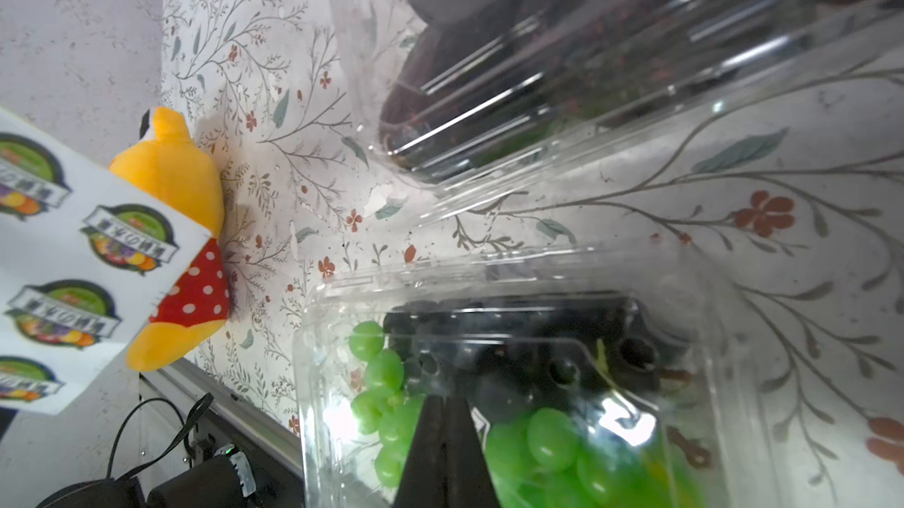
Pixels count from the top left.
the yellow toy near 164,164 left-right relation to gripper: left
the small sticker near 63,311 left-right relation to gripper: left
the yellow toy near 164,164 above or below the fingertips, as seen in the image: above
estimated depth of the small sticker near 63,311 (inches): 4
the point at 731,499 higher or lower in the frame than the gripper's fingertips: lower
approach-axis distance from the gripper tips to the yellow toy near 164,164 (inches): 8
